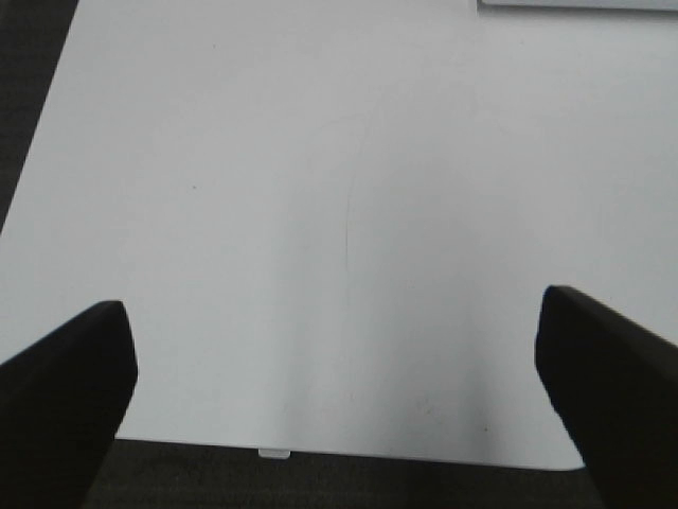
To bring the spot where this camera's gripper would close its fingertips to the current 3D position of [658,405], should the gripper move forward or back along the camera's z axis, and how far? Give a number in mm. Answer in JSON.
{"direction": "back", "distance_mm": 36}

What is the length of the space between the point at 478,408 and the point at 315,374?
101 mm

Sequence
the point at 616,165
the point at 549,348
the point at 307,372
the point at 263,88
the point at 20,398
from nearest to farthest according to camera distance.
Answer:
the point at 20,398 → the point at 549,348 → the point at 307,372 → the point at 616,165 → the point at 263,88

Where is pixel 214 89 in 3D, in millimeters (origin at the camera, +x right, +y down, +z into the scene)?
(-98, -113, 418)

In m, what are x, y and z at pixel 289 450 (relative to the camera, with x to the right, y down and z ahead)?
(-0.028, 0.130, 0.312)

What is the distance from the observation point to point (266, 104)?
41.1 cm

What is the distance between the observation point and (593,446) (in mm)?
104

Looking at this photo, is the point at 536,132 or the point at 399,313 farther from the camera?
the point at 536,132

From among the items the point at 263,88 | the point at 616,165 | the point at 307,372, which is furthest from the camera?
the point at 263,88

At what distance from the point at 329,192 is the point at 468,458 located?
194 mm

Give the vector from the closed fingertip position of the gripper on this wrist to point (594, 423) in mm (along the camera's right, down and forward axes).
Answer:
(50, 6, -18)

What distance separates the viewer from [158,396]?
32.5 cm

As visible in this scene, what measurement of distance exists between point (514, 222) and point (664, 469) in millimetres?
294

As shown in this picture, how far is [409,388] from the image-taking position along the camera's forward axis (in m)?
0.322

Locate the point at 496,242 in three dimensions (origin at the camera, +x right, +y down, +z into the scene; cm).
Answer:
(10.9, 0.8, 36.0)

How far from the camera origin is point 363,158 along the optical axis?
1.276 ft

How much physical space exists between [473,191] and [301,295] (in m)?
0.143

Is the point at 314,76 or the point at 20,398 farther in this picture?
the point at 314,76

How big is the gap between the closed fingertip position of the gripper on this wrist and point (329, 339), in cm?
21.8

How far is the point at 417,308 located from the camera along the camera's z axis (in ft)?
1.124

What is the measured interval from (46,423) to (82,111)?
1.252ft

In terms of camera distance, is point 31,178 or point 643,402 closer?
point 643,402

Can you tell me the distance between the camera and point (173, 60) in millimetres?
430

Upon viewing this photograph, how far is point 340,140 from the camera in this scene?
1.299 feet

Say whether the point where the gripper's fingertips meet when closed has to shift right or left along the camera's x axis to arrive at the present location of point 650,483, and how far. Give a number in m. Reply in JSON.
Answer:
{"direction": "right", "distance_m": 0.052}

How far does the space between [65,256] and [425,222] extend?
25.1cm

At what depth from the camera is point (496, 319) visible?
338 mm
